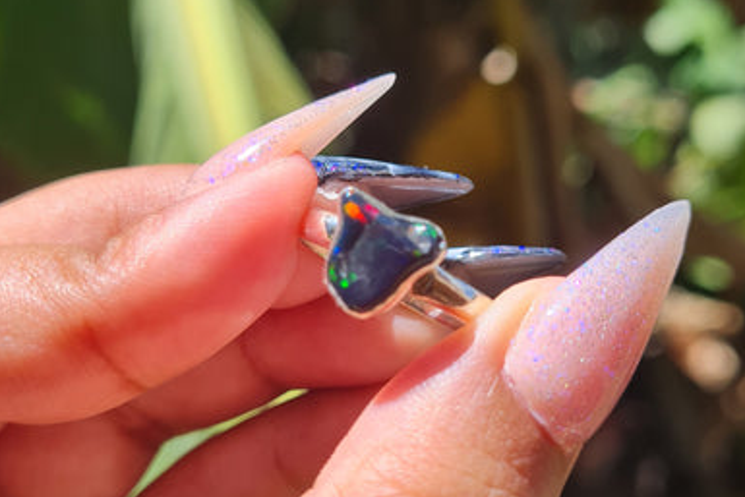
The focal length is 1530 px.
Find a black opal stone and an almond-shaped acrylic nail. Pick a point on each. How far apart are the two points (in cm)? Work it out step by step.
Black opal stone: pixel (378, 252), depth ≈ 13.2 cm
Almond-shaped acrylic nail: pixel (595, 327), depth ≈ 13.8 cm
Gap across the image ≈ 2.1 cm
Depth gap = 13.8 - 13.2 = 0.6 cm
Total distance = √(gap across the image² + depth gap²) = √(2.1² + 0.6²) = 2.2 cm
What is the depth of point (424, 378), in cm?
13.8
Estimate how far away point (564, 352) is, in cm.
13.7
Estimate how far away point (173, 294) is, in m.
0.14
